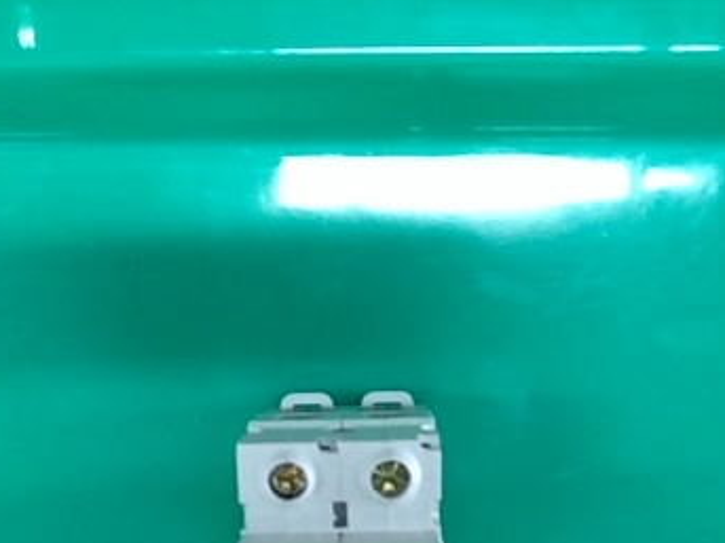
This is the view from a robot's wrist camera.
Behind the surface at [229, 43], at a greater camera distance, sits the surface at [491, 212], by 0.9 inches.
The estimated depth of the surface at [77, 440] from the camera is 7.1 inches.
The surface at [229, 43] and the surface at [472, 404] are 3.5 inches apart.
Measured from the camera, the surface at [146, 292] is 7.0 inches away.
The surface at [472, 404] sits 7.0 inches from the camera.
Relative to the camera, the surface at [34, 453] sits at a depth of 7.1 inches.
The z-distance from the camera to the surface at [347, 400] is 7.0 inches.
